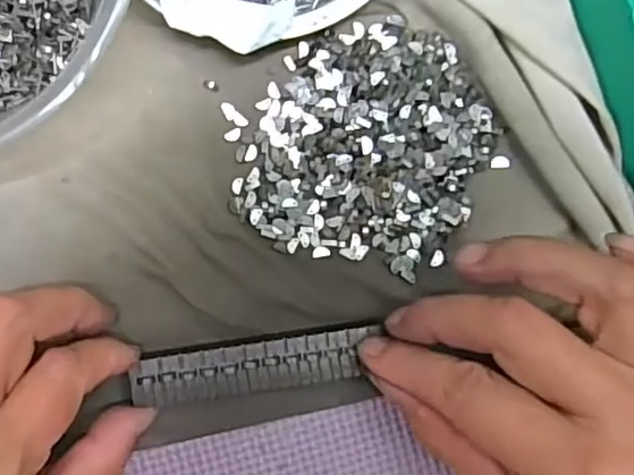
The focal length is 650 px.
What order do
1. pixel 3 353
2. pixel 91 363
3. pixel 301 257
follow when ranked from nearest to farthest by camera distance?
pixel 3 353 < pixel 91 363 < pixel 301 257

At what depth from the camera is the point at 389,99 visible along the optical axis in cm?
25.2

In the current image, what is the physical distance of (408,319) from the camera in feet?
0.79

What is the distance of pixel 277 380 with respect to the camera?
0.26 metres

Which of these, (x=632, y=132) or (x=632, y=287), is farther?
(x=632, y=132)

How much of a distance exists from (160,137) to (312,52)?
0.07 meters

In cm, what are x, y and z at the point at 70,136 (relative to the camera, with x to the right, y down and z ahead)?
(-9.3, -3.8, 23.3)

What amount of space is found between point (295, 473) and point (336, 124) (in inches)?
5.48

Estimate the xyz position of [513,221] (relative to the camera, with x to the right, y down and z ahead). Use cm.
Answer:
(7.4, -0.8, 27.6)

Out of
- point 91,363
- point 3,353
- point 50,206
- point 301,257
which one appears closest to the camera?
point 3,353

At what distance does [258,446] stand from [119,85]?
15.2 centimetres

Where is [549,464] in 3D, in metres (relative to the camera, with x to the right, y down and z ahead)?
(0.062, 0.062, 0.208)

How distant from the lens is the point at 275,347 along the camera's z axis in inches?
9.97

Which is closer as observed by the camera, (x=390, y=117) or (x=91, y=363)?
(x=91, y=363)

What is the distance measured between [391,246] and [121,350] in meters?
0.11

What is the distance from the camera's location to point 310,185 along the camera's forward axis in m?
0.26

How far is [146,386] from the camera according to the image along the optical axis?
24.4cm

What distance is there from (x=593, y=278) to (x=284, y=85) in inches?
4.74

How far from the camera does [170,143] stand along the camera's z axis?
0.797 feet

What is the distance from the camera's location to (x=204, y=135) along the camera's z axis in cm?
24.6

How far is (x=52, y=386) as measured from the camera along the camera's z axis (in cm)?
19.8

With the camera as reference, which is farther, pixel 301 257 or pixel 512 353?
pixel 301 257

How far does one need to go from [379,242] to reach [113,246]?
10.3cm
